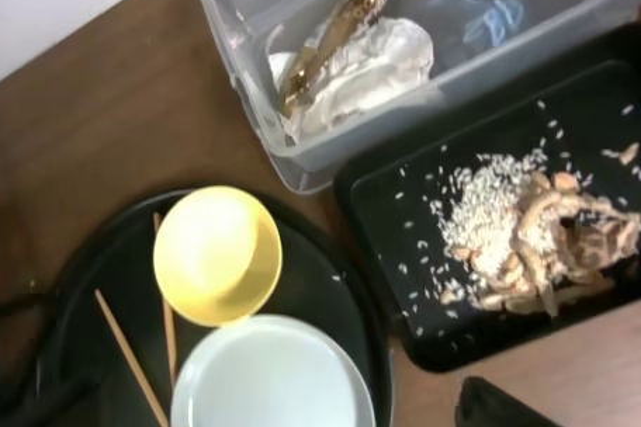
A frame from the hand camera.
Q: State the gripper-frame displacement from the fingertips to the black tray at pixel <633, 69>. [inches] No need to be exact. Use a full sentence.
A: Your fingertips get to the black tray at pixel <633, 69> if you move the hand 11 inches to the right, 1 inch up and 13 inches forward.
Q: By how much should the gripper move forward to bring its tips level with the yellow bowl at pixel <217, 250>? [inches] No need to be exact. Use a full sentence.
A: The along-axis distance from the fingertips to the yellow bowl at pixel <217, 250> works out to 13 inches.
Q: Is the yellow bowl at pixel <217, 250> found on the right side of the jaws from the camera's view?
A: No.
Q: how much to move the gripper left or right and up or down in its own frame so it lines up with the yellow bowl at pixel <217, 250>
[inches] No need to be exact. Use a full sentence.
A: To center the yellow bowl at pixel <217, 250> on the tool axis, the gripper moves 2 inches to the left and 5 inches down.
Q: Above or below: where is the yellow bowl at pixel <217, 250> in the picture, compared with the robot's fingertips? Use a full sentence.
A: The yellow bowl at pixel <217, 250> appears above the robot's fingertips in the picture.
